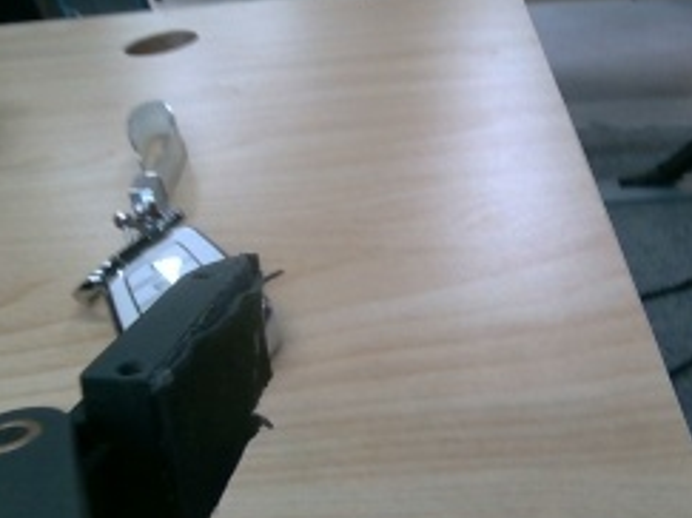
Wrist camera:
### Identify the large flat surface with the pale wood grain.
It is a desk or table top.

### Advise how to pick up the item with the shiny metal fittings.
Grip it gently by its flat body.

### From where this photo was taken, how far away is the point at (662, 422)? A rough figure will do.
The camera is 0.14 m from the point at (662, 422).

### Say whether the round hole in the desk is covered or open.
The round hole in the desk looks open.

